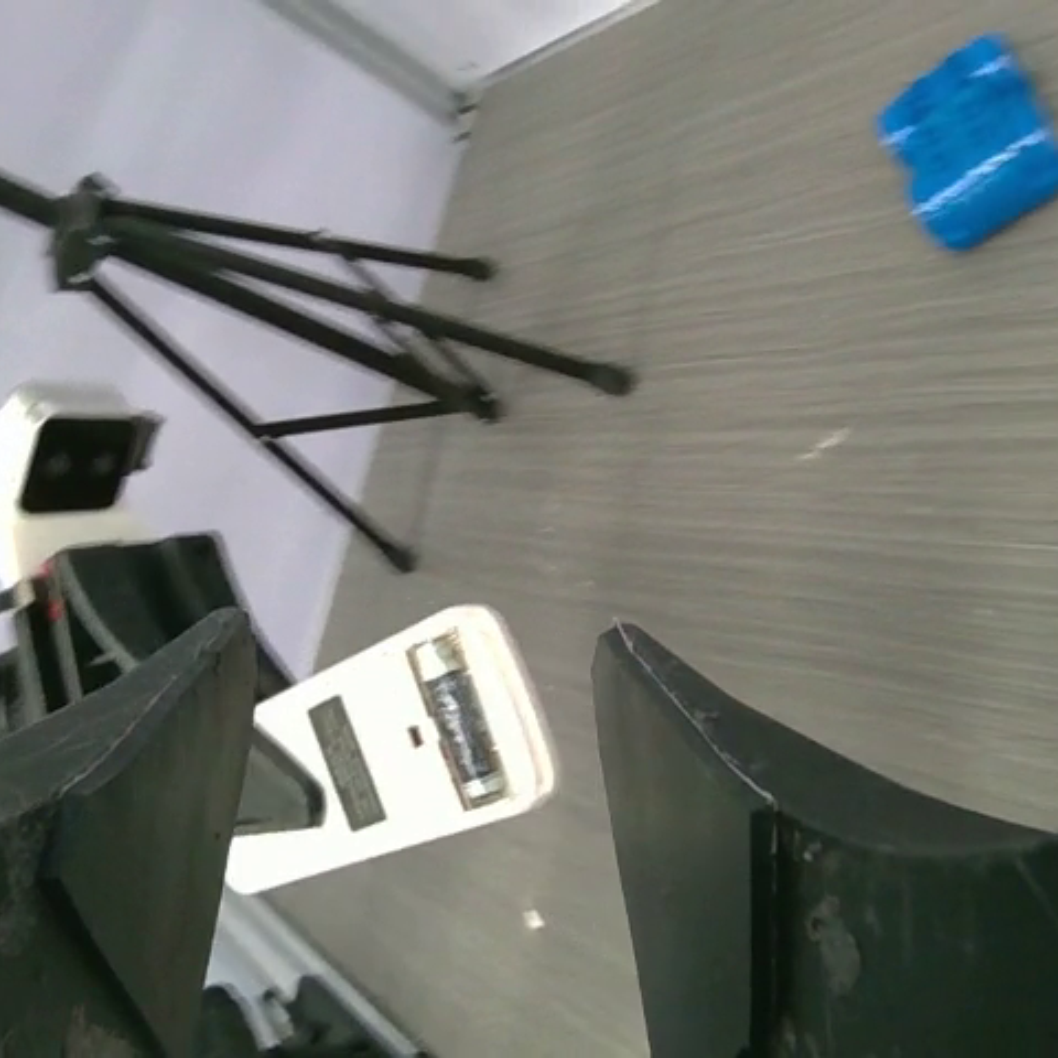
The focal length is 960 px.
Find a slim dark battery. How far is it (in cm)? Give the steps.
Position in the image: (439, 666)
Endpoints: (431, 639), (485, 802)
Size in pixels = √((485 - 431)² + (802 - 639)²) = 172 px
Real size ≈ 4.3 cm
Depth = focal length × real size / size in pixels = 960 × 4.3 / 172 = 24.0 cm
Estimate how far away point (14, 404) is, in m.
0.32
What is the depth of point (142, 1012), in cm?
9.4
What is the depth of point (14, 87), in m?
0.71
